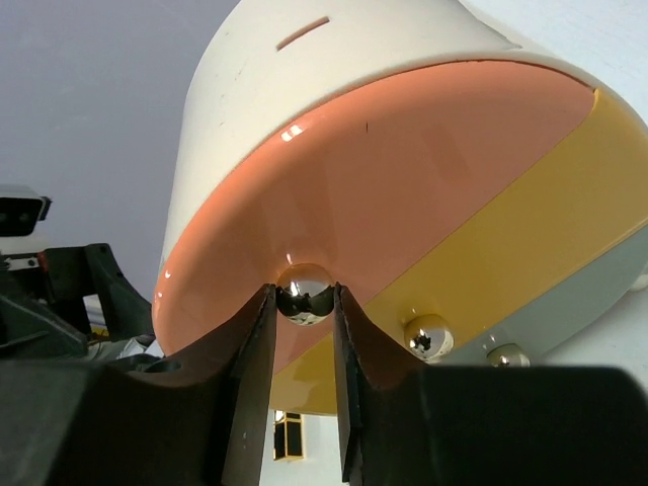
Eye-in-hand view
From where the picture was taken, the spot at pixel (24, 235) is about 36.3 centimetres away.
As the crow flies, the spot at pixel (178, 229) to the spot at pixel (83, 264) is 31.2 centimetres.
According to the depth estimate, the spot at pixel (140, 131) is 61.4 centimetres from the camera.
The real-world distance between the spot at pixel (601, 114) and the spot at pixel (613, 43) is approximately 25.3 centimetres.
